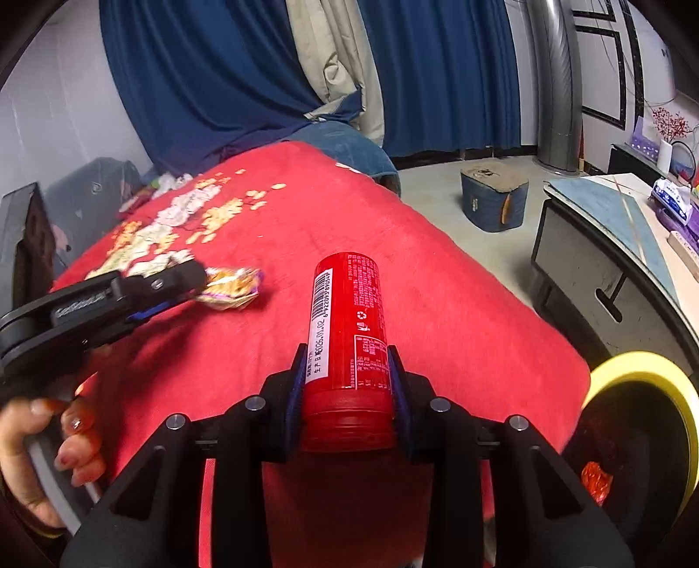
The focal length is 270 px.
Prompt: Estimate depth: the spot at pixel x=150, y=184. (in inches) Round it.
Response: Approx. 51 inches.

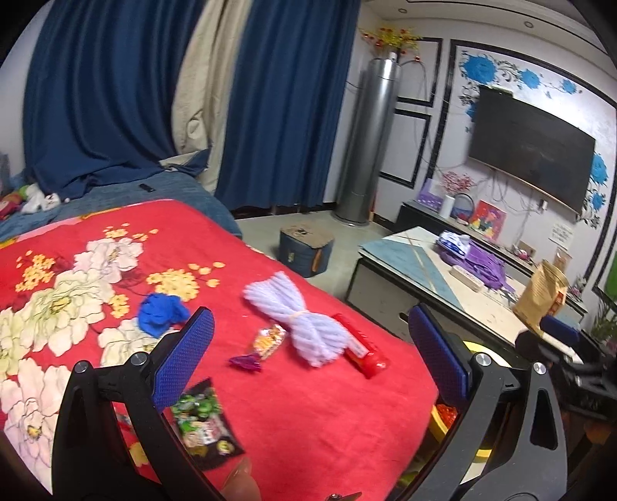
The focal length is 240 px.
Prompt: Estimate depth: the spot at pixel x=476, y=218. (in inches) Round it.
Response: Approx. 68 inches.

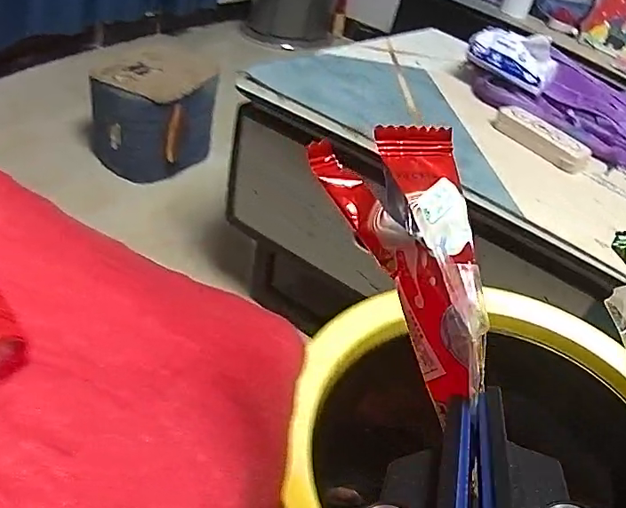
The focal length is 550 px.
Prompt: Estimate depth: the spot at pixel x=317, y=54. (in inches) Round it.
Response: Approx. 37 inches.

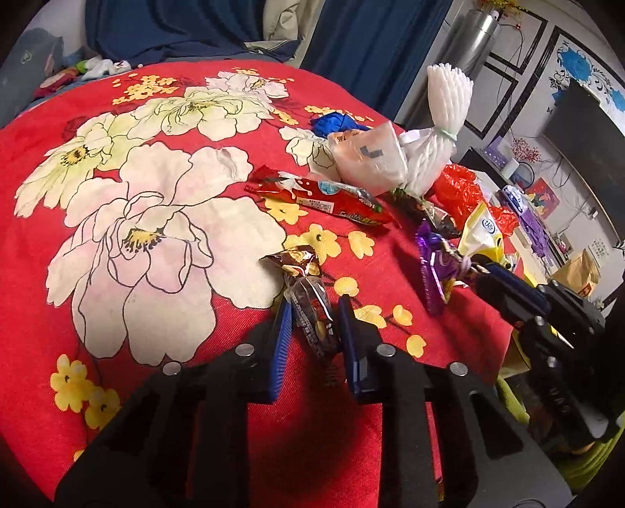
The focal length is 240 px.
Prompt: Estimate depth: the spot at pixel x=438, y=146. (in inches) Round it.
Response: Approx. 7 inches.

